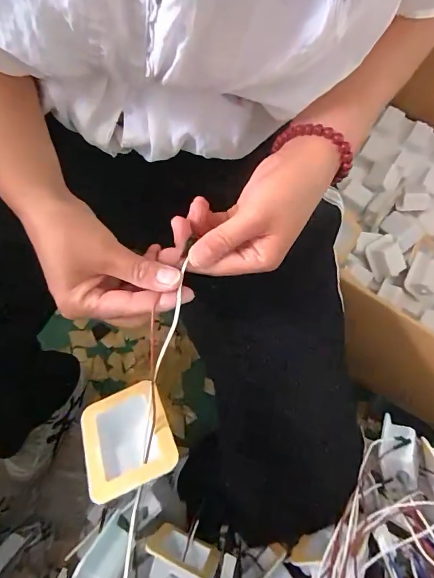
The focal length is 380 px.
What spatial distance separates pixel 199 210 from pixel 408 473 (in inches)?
14.48

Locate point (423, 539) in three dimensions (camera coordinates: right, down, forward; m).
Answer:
(0.178, 0.218, 0.366)

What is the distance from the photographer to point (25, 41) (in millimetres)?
203

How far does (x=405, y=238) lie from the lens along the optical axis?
74.3 centimetres

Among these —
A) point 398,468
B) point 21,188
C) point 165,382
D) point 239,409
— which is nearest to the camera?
point 21,188

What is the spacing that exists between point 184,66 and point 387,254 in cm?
59.2

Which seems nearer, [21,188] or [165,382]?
[21,188]

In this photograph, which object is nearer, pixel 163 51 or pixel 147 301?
pixel 163 51

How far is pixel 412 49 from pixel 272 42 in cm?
15.6

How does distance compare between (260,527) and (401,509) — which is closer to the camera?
(401,509)

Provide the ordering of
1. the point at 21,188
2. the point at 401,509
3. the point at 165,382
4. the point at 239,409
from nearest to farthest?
the point at 21,188
the point at 401,509
the point at 239,409
the point at 165,382

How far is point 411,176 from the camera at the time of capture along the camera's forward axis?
31.50 inches

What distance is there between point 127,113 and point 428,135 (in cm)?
76.4

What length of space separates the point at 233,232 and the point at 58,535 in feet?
2.448

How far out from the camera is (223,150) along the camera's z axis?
32.8cm

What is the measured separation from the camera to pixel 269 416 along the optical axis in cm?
58.6

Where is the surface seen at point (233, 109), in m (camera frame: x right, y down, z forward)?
(0.012, -0.149, 0.310)

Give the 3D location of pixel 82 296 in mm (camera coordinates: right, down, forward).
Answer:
(-93, 4, 254)

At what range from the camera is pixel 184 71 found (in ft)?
0.774

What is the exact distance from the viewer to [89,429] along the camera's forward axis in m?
0.296

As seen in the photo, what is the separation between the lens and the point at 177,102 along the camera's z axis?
0.293 meters

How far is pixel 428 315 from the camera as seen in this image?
75.0 cm

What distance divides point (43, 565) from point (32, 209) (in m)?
0.724
